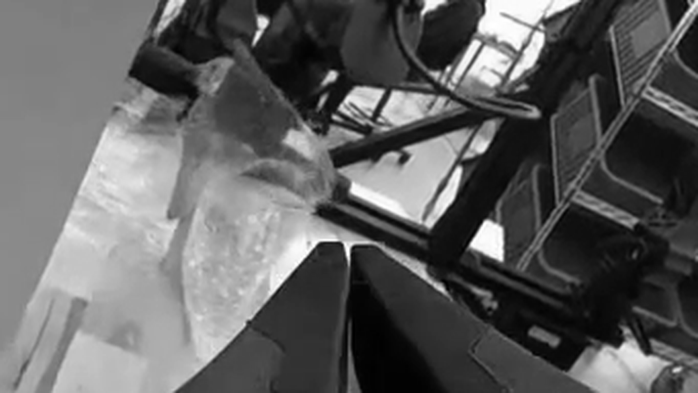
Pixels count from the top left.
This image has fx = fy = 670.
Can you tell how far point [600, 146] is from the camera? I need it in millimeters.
~1832mm.
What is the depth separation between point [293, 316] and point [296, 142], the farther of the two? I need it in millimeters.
~400mm.
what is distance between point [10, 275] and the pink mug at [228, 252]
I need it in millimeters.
~231mm.
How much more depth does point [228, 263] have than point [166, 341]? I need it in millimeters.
~83mm.
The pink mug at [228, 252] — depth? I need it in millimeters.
~495mm.
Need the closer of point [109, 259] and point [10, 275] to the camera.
Point [10, 275].
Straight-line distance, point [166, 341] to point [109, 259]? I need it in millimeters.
~81mm.
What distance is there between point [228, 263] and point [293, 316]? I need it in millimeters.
~429mm.
